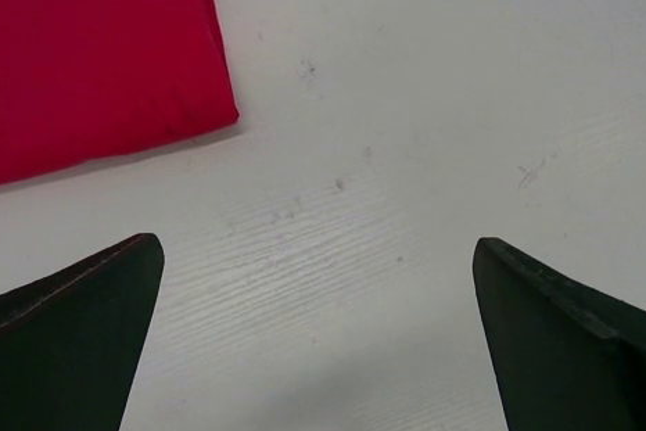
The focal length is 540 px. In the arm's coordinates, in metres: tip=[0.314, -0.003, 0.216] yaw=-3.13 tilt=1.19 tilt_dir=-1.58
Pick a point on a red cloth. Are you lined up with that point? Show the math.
Red cloth: pixel (60, 42)
Where the gripper would land if it went straight down: (311, 308)
Offset right in the image ≈ -0.166 m
Offset up in the image ≈ 0.162 m
Image right, in the arm's axes = (cos(yaw), sin(yaw)) = (cos(-3.13), sin(-3.13)) = (-1.000, -0.012)
Image up, in the arm's axes = (-sin(yaw), cos(yaw)) = (0.012, -1.000)
Move = offset right × image right + offset up × image up = -0.166 × (-1.000, -0.012) + 0.162 × (0.012, -1.000) = (0.168, -0.160) m
New position = tip + move = (0.314, -0.003) + (0.168, -0.160) = (0.482, -0.163) m
Length of the move = √(0.168² + (-0.160)²) = 0.232 m
Lined up (within 0.02 m)? 0.232 ≥ 0.02, so no
